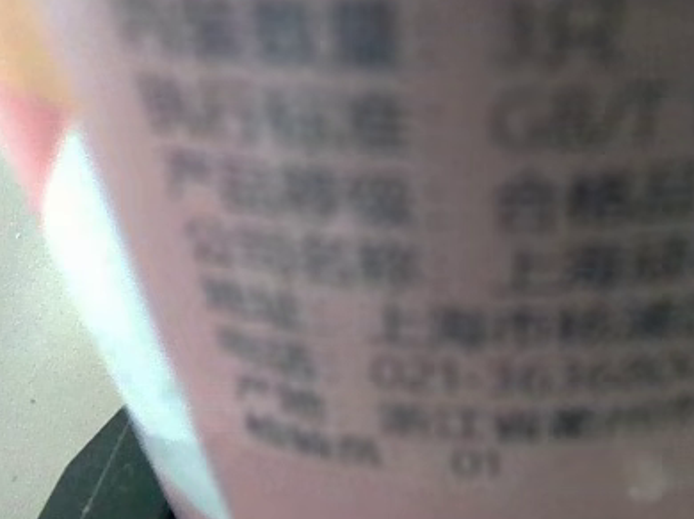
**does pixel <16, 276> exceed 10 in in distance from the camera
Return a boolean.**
False

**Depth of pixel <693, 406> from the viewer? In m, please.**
~0.050 m.

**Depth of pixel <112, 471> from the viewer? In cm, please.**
~7.0 cm.

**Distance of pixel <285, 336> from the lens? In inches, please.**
~2.1 in.

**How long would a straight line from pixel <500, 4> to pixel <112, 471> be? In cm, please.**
~5.6 cm.

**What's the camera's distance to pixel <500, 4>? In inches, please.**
~1.6 in.

